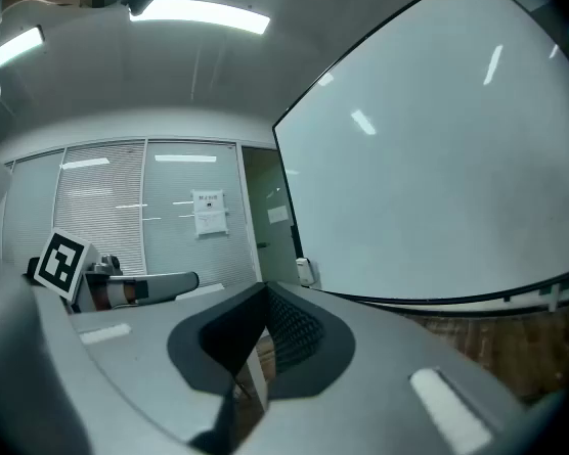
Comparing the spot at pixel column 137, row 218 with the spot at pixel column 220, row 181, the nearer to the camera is the spot at pixel column 137, row 218.
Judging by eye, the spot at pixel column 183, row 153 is 1388 millimetres from the camera.
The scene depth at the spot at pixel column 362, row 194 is 473 millimetres.
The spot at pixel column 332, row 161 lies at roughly 535 millimetres from the camera.
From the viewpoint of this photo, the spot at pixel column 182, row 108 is 1406 millimetres away.
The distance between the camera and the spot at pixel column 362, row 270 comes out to 508 millimetres.
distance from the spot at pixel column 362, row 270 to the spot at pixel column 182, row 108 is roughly 2466 millimetres
